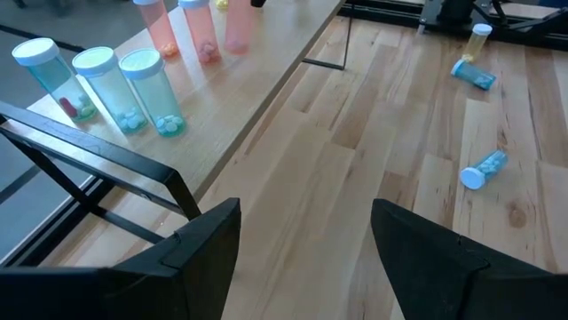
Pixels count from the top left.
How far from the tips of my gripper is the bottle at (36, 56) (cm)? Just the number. 22.2
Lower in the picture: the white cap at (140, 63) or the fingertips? the fingertips
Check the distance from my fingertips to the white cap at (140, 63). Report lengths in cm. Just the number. 16.1
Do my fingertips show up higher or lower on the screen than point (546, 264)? higher
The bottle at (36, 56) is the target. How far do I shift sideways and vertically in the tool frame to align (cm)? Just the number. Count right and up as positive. (-18.3, 5.7)
